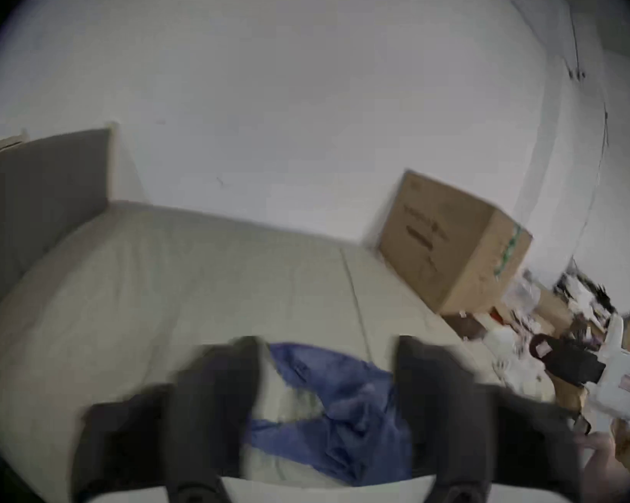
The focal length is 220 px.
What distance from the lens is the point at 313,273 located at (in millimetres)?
798

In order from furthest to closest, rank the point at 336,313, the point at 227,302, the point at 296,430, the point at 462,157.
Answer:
the point at 462,157 > the point at 336,313 > the point at 227,302 > the point at 296,430

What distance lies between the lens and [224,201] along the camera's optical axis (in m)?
0.961

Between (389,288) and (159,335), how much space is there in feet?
2.693

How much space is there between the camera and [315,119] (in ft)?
2.862

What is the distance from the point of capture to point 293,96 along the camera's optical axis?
796 millimetres

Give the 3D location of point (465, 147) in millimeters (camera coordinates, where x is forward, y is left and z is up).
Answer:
(1085, -963, 671)

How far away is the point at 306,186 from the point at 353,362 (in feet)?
2.705

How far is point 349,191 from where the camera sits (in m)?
1.091

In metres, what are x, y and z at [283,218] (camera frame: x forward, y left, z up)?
(1.078, 0.156, 0.163)

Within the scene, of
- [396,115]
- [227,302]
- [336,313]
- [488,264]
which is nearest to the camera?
[227,302]

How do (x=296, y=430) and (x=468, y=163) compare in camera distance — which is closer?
(x=296, y=430)

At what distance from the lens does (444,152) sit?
108.3 cm

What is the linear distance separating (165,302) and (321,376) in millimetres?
398

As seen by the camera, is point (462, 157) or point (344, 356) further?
point (462, 157)

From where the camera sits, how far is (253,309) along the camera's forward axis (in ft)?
1.767

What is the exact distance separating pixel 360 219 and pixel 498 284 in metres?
0.825

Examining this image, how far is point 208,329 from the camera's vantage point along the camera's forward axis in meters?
0.433

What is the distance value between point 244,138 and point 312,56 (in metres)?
0.481

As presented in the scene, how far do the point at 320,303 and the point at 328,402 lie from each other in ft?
1.082

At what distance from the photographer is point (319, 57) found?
28.11 inches

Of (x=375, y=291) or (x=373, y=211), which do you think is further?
(x=373, y=211)

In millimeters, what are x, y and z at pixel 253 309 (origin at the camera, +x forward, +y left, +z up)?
(541, 159, -149)
